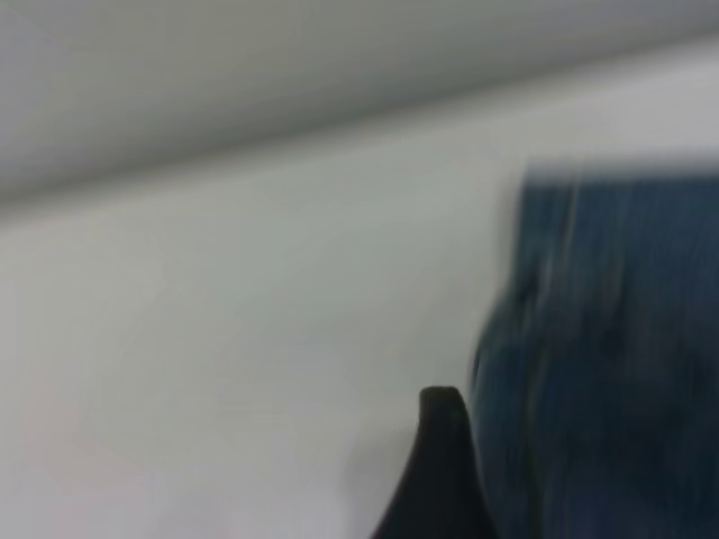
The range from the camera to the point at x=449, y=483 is 9.3 cm.
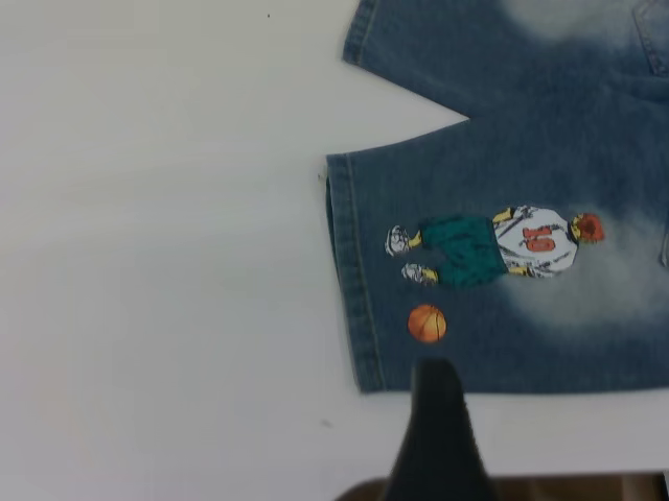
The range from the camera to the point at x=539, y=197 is 48.0 cm.
